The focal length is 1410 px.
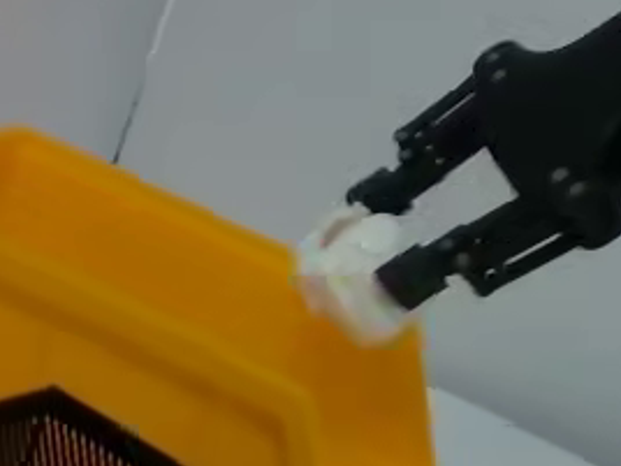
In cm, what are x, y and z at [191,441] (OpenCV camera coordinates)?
(-3.7, 6.5, 43.3)

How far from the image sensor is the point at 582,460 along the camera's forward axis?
81.3cm

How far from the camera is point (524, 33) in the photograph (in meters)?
0.83

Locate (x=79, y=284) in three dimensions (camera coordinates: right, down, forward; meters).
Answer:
(-0.071, 0.016, 0.432)

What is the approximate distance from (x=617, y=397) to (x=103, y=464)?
0.53 m

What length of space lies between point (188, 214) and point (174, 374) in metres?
0.14

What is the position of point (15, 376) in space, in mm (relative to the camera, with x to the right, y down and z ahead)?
(-95, 46, 448)

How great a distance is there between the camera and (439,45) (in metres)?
0.84

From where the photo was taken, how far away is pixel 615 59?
43.8cm

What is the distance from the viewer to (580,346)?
84.5 cm

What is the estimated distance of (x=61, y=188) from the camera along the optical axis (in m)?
0.57

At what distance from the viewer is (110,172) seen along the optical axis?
561 mm

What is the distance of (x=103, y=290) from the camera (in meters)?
0.43

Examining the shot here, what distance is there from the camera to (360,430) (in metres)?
0.55
